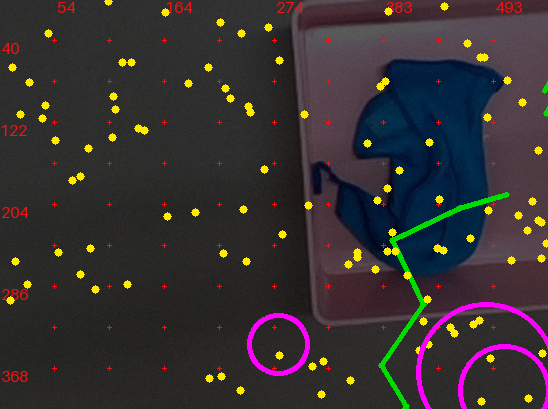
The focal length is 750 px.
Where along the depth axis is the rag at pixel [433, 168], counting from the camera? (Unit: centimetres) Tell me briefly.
Somewhere near 60.5 cm.

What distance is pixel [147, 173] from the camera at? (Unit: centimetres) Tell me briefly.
Around 64.4 cm.

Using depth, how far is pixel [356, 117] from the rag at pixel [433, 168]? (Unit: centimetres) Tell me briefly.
roughly 7.9 cm

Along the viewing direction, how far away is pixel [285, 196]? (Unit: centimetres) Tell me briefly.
Estimated at 64.5 cm.

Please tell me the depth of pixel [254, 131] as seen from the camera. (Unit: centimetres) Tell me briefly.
The camera is 63.5 cm from pixel [254, 131].

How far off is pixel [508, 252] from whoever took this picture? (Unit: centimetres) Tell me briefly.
65.1 cm from the camera.

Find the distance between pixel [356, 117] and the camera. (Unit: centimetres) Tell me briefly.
63.1 cm, roughly.

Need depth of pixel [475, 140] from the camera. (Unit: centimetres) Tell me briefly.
It's about 60.3 cm away.

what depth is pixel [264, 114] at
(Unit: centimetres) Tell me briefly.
Its depth is about 63.2 cm.

